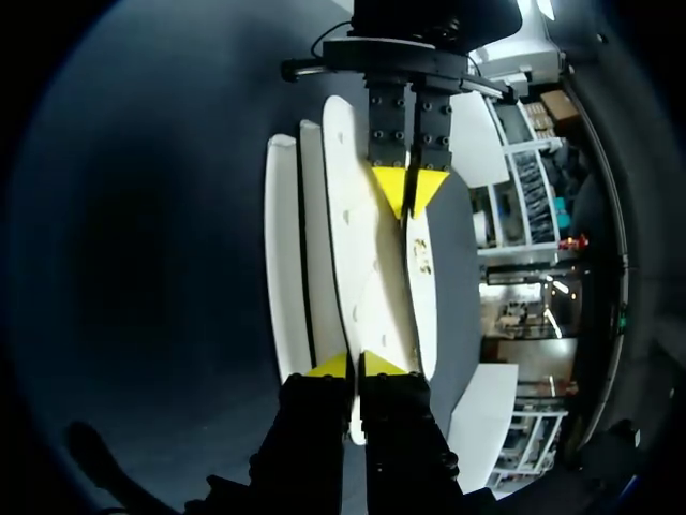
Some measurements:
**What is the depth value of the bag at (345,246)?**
0.105 metres

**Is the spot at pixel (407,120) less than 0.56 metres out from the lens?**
yes

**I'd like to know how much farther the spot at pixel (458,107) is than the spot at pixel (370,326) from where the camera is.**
0.240 metres

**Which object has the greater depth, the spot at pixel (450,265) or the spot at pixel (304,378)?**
the spot at pixel (450,265)

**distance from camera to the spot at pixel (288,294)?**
0.138 metres

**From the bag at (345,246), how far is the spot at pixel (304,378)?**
0.060 metres

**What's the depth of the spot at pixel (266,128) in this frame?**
0.134 metres

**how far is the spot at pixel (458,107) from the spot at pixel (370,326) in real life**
0.487 metres

